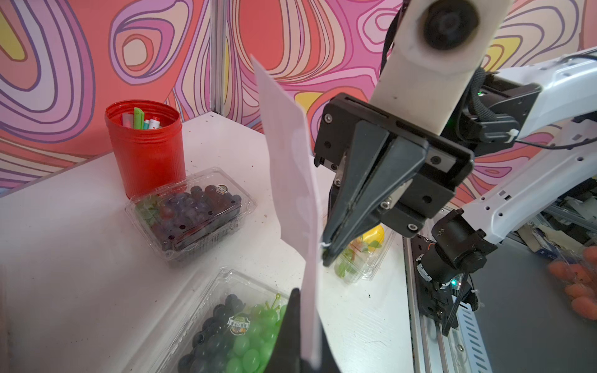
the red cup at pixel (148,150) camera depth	34.3 centimetres
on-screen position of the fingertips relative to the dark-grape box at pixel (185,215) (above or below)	below
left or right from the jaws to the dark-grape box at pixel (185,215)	left
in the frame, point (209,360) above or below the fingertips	below
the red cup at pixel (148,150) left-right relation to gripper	left
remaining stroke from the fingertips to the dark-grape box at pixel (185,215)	20.9 centimetres
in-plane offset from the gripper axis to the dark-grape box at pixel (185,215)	left: 18.0 centimetres, down: 10.3 centimetres
